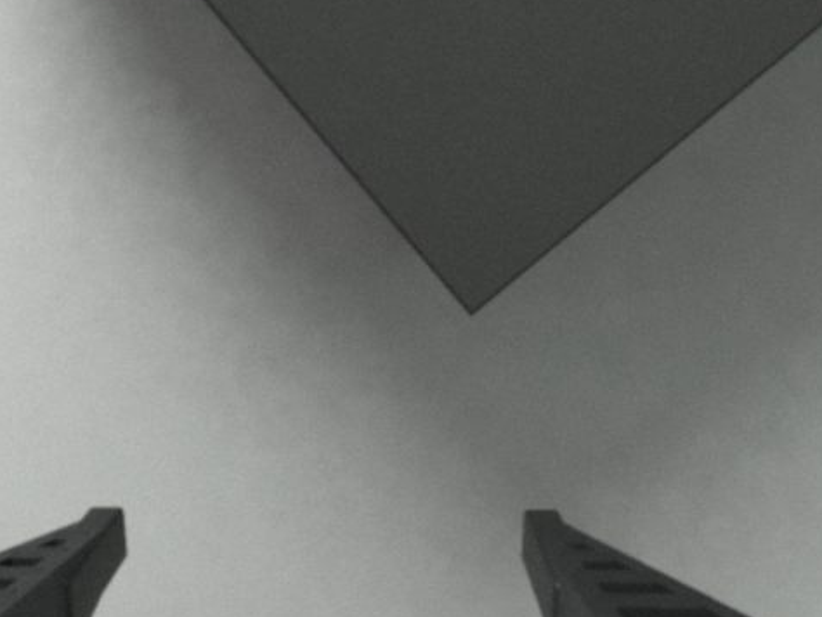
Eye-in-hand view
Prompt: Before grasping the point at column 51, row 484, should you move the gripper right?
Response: no

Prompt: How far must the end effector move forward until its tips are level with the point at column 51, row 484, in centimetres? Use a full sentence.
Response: The point at column 51, row 484 lies ahead of the gripper tips, along the gripper axis, by 7.4 centimetres.

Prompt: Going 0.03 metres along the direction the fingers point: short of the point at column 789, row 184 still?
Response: yes

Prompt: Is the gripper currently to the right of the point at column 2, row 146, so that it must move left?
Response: yes

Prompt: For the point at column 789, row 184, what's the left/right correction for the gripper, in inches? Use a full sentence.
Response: The lateral offset of the point at column 789, row 184 from the gripper fingertips is 4.5 inches right.

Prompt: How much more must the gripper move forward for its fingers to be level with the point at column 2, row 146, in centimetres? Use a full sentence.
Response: Along the tool axis, the point at column 2, row 146 sits beyond the tool tip by 7.4 centimetres.

